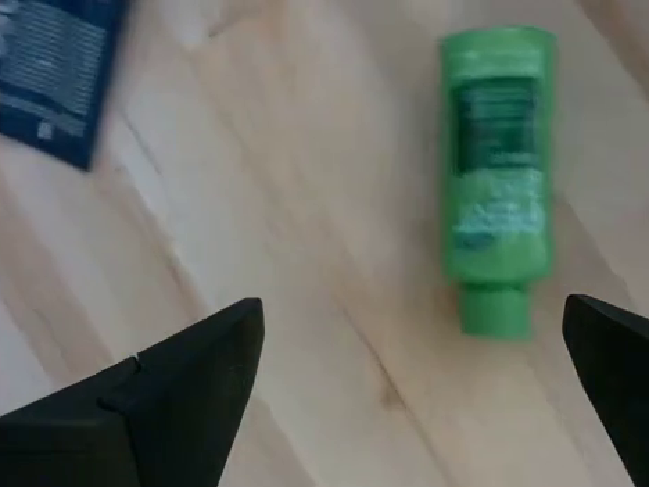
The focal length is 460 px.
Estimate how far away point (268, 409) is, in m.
0.172
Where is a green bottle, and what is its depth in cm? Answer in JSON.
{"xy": [499, 60], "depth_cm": 13.8}
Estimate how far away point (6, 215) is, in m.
0.182
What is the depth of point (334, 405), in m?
0.169
